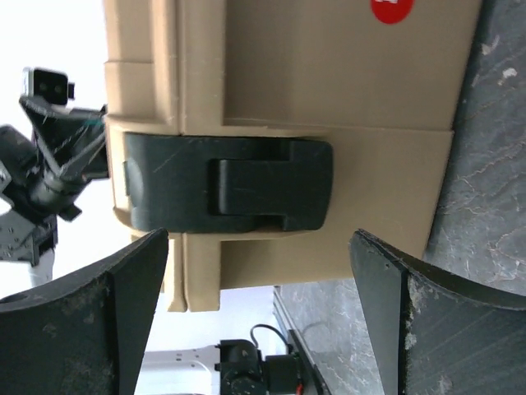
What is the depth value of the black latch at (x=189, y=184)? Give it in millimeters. 162 millimeters
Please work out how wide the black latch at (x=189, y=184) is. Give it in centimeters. 5.0 centimeters
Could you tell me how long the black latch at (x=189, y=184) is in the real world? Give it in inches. 4.3 inches
